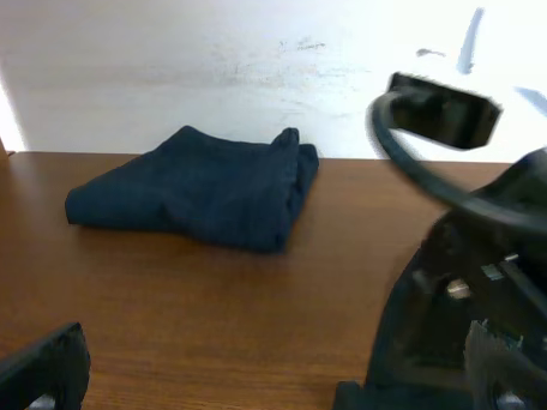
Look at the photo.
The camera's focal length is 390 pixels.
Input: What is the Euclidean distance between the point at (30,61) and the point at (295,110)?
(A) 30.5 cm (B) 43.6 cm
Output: (B)
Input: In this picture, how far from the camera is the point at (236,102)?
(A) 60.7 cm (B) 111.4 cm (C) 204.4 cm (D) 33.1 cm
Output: (A)
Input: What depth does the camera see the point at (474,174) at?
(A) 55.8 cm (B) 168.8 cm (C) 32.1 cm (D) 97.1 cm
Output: (A)
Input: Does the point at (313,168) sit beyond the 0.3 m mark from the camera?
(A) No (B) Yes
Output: (B)
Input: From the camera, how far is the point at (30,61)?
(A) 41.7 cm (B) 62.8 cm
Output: (B)
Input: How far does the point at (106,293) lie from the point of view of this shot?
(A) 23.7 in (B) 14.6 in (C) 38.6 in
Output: (B)
